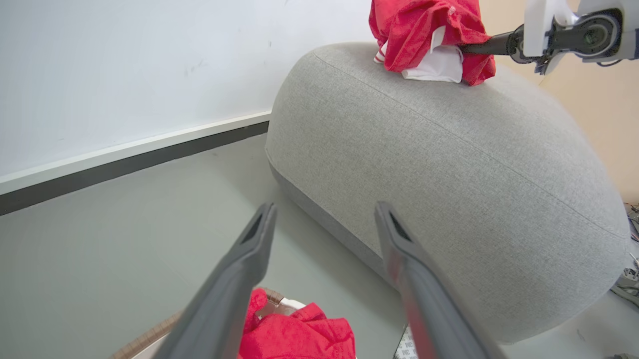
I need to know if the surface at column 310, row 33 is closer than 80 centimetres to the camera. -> Yes
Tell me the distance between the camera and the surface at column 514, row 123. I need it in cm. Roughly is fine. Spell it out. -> Thirty-two centimetres
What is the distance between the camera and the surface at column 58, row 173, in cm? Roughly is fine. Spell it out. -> Thirty-nine centimetres
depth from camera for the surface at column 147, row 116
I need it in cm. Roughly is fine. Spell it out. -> Forty-seven centimetres
